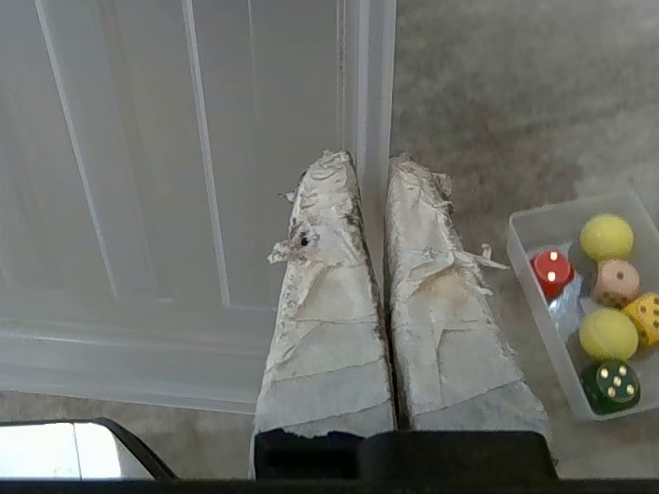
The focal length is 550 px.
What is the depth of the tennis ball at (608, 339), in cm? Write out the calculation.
Real size ≈ 6.1 cm
Opposite edges: (608, 308), (608, 359)
Size in the image = 359 - 308 = 51 px
Distance from the camera = focal length · real size / size in the image = 550 · 6.1 / 51 = 65.8 cm
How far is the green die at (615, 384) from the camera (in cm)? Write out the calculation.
Real size ≈ 6.0 cm
Opposite edges: (586, 394), (637, 377)
Size in the image = √((637 - 586)² + (394 - 377)²) = 54 px
Distance from the camera = focal length · real size / size in the image = 550 · 6.0 / 54 = 61.1 cm
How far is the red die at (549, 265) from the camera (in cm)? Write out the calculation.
Real size ≈ 5.3 cm
Opposite edges: (543, 251), (562, 290)
Size in the image = √((562 - 543)² + (290 - 251)²) = 43 px
Distance from the camera = focal length · real size / size in the image = 550 · 5.3 / 43 = 67.8 cm
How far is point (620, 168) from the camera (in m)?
0.829
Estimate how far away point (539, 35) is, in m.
0.986
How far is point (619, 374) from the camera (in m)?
0.629
